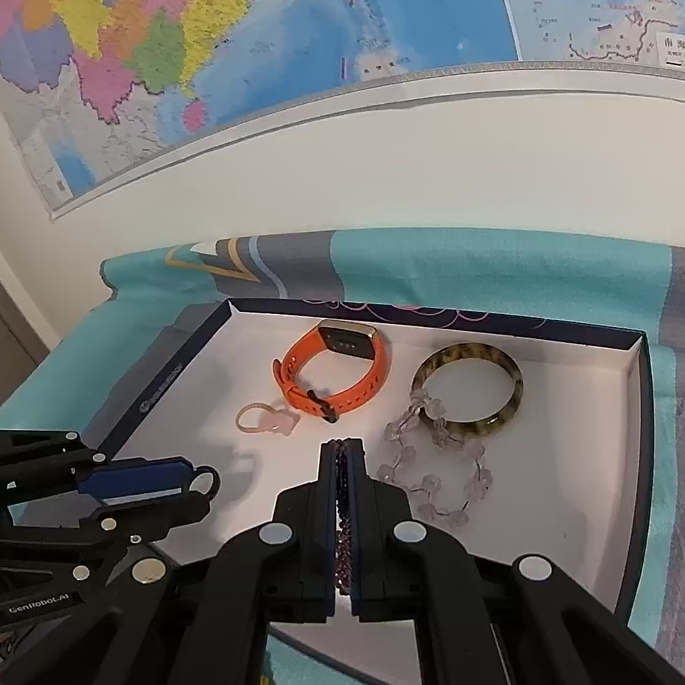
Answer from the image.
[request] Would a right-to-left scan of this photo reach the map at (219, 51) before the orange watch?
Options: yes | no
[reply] no
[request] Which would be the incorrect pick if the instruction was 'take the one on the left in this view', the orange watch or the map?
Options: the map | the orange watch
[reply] the orange watch
